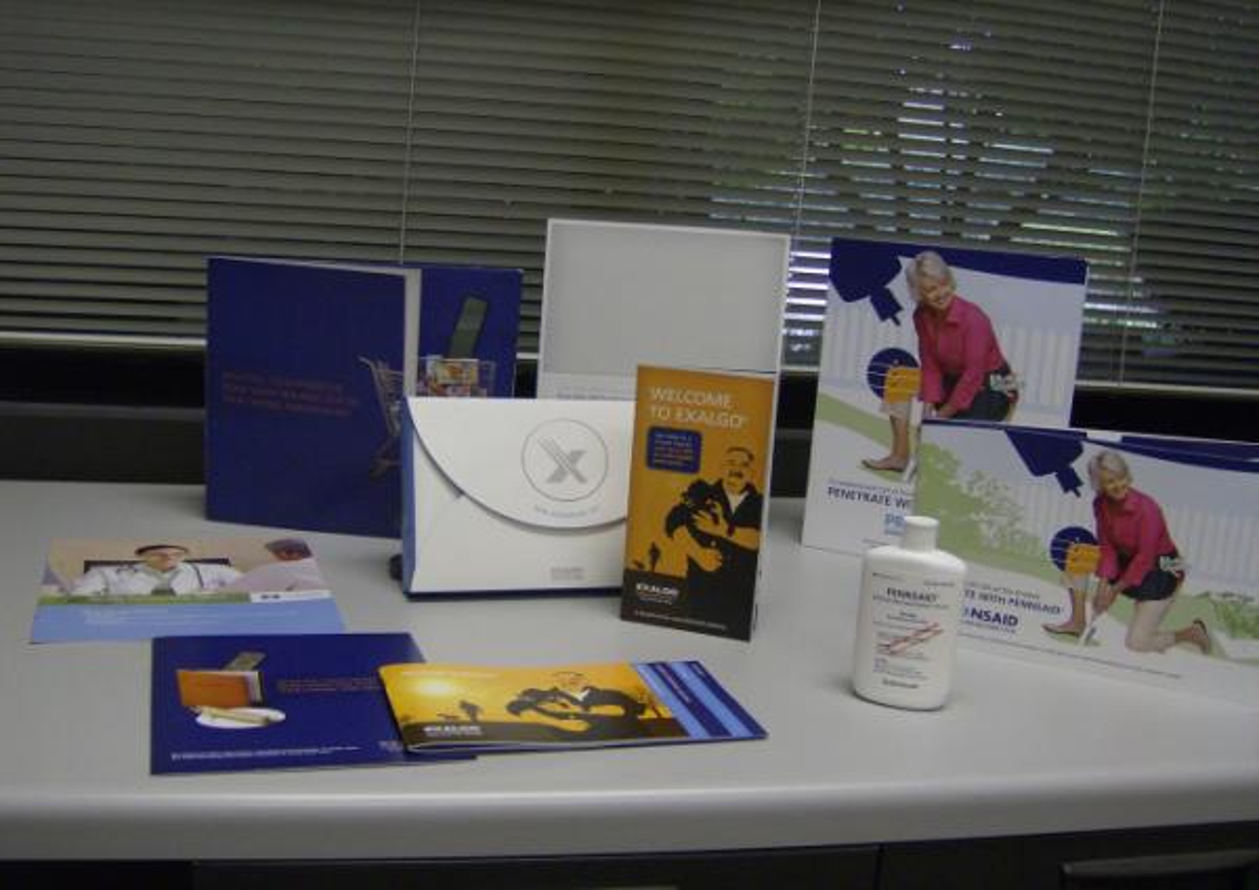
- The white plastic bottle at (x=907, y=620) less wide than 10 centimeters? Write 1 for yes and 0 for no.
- 1
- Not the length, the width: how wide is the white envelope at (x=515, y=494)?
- 18 centimeters
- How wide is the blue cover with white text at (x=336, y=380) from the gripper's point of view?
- 27 centimeters
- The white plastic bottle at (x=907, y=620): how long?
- 13 centimeters
